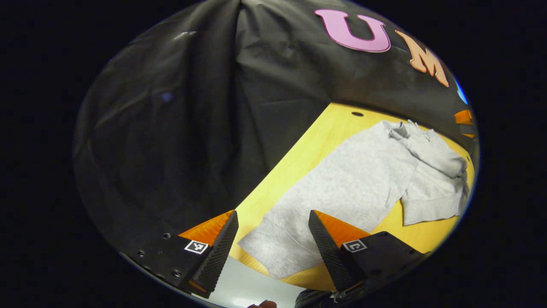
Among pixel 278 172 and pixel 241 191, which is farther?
pixel 241 191

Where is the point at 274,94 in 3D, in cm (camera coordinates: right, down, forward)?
(0.8, -31.5, 58.2)

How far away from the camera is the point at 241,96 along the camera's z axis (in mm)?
564

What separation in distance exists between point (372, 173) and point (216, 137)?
51.0cm

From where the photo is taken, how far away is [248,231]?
5.94 inches

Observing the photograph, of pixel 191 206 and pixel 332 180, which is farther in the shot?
pixel 191 206

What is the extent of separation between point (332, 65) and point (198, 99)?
1.808 feet

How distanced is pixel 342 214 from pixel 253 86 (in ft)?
2.057

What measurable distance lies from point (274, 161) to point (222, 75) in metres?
0.601

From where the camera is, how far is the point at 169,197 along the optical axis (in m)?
0.354

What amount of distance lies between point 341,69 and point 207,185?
2.644ft

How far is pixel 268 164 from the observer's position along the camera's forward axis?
0.839m

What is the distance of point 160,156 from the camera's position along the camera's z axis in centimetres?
30.3

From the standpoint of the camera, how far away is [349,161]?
23.6 cm

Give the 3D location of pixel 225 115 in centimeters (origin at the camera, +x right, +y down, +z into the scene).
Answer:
(-18.3, -17.1, 49.1)

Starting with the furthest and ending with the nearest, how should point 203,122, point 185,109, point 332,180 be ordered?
point 203,122 → point 185,109 → point 332,180

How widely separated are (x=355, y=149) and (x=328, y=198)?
15.3 cm

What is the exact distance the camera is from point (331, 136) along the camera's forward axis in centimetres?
33.8

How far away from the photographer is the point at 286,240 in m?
0.133

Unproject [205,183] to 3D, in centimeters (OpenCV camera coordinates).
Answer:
(-27.9, 13.7, 50.5)

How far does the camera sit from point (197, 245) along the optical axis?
0.201 feet

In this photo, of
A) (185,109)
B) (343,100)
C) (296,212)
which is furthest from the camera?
(343,100)

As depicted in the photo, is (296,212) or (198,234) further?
(296,212)
